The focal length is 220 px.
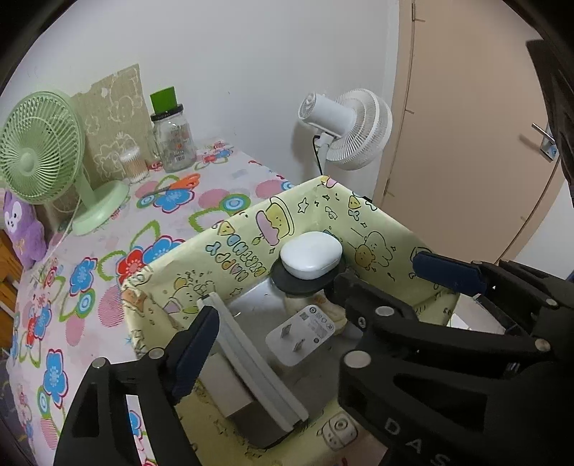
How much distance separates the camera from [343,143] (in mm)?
598

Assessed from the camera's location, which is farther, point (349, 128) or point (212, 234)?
point (349, 128)

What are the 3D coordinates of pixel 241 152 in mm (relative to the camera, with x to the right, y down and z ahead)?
(-108, -219, 449)

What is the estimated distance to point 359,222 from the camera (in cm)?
17.7

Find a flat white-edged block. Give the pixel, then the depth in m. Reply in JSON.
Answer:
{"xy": [251, 362], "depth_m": 0.134}

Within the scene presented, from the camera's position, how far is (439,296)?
12.3cm

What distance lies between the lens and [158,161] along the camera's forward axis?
1.545 feet

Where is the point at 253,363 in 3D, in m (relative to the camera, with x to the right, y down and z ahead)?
(-0.025, 0.076, 0.133)

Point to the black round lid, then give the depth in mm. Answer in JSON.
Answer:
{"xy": [305, 283], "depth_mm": 181}

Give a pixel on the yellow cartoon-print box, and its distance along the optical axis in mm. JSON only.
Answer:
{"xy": [230, 247], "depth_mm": 162}

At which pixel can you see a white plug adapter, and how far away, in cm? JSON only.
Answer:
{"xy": [300, 339], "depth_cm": 13.6}

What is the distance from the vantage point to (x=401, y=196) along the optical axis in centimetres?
111.2

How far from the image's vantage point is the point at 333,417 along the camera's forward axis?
0.276 ft

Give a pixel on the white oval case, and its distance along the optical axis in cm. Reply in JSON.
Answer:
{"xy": [310, 255], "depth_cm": 18.5}

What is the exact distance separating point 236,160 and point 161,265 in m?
0.351

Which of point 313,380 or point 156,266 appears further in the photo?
point 313,380

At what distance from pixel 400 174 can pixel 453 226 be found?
39.7 cm

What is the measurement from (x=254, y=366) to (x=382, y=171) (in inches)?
49.55

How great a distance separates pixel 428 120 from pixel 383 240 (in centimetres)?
98.4

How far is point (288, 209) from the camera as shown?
18.0 centimetres

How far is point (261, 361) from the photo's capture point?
0.134m

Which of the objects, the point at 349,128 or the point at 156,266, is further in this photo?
the point at 349,128
